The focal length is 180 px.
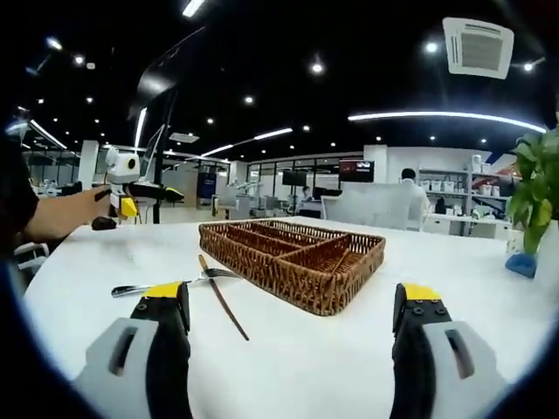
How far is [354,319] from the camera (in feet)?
0.594

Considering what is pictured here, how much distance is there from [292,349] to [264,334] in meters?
0.030

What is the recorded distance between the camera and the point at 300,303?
0.198m

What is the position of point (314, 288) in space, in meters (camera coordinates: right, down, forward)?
(0.028, 0.095, 0.191)

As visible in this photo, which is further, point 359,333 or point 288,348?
point 359,333

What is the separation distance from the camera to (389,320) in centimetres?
17.8

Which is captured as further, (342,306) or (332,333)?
(342,306)

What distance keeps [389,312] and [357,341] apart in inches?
3.44

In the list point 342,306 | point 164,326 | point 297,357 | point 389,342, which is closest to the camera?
point 164,326

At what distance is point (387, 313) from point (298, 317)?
131 millimetres

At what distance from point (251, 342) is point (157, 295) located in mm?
95

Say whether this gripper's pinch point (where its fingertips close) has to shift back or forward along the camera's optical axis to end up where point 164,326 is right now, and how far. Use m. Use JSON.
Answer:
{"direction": "back", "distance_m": 0.074}

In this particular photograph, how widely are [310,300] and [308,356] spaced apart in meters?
0.076

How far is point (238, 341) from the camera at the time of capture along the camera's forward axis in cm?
12.1

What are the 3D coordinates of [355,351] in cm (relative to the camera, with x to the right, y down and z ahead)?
(6.6, 14.5, 12.8)

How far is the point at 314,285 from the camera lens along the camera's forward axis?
0.191 m

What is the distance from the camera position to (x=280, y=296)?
21.3 cm

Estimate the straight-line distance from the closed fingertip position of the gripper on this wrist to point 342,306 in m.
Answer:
0.114

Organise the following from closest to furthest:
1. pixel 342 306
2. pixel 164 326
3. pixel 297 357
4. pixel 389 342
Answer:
1. pixel 164 326
2. pixel 297 357
3. pixel 389 342
4. pixel 342 306

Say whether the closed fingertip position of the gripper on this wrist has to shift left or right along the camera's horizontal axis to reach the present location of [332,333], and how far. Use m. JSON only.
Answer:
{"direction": "right", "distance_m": 0.034}

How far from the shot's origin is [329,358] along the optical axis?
119 mm

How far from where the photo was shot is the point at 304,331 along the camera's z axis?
15.3 centimetres

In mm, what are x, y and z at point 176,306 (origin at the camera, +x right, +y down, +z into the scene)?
(-59, 54, 73)

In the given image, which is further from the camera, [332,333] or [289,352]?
[332,333]

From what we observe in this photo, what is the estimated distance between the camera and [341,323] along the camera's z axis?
17.2cm

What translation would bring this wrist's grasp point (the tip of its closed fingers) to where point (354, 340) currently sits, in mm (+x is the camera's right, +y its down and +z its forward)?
(57, 88, 17)
